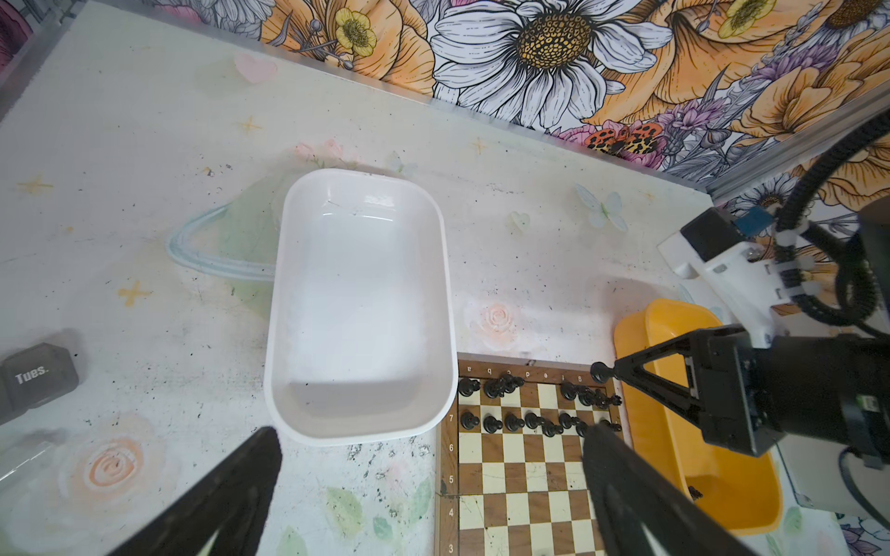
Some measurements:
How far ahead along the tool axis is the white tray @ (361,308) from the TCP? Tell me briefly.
23.3 centimeters ahead.
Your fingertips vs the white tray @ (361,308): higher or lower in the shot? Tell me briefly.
In the shot, the fingertips appear lower than the white tray @ (361,308).
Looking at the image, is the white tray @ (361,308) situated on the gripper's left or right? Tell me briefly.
Pretty sure it's left.
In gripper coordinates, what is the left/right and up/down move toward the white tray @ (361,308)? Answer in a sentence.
It's 7.7 centimeters left and 10.7 centimeters down in the gripper's frame.
